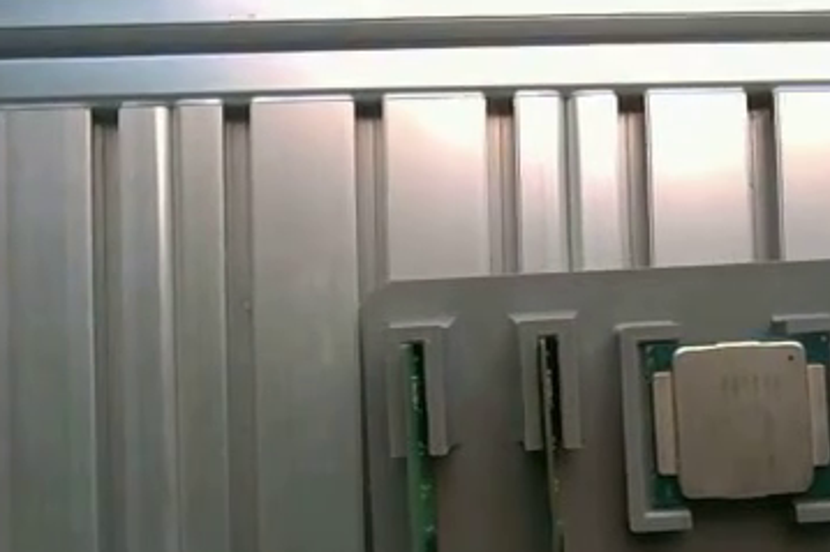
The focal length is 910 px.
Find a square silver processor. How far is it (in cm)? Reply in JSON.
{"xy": [743, 403], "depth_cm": 25.4}
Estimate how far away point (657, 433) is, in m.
0.255
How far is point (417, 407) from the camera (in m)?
0.244
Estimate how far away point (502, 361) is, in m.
0.267
